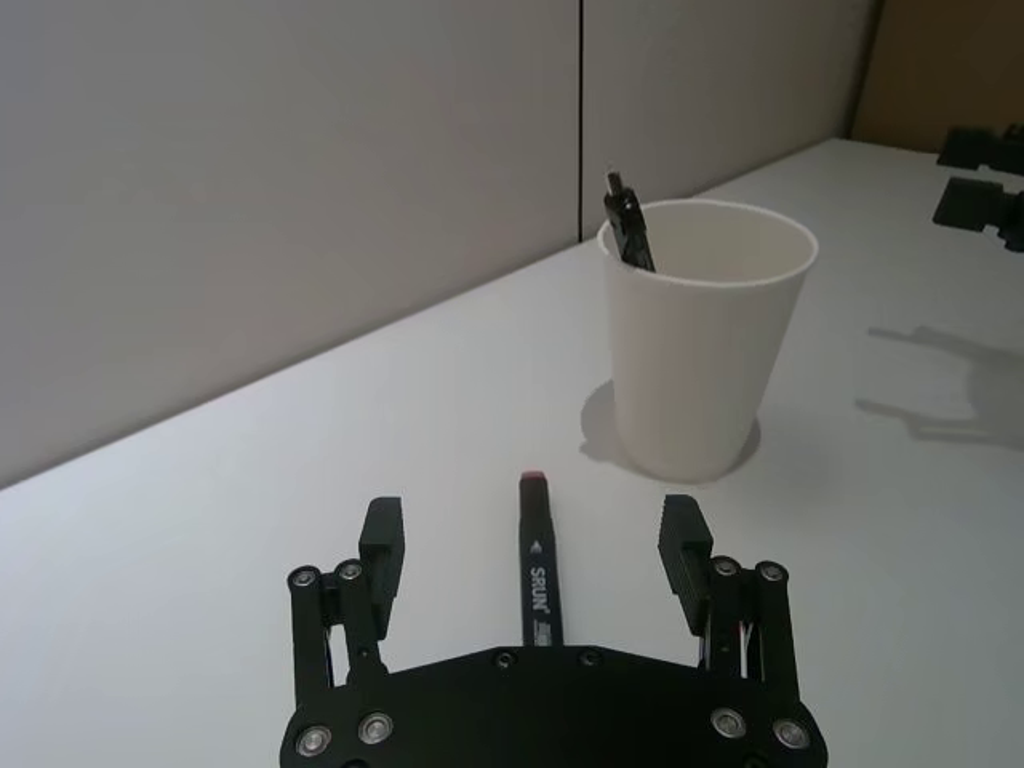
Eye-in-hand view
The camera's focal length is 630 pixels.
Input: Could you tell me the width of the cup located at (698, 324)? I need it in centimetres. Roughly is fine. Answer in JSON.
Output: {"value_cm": 7}
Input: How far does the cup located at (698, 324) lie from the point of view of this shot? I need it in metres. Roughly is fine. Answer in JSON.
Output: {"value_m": 0.24}
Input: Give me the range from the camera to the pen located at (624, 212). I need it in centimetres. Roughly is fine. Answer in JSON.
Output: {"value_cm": 22}
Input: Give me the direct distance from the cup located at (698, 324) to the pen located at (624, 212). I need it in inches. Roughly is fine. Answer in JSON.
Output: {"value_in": 2}
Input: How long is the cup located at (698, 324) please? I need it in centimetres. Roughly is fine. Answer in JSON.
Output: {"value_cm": 13}
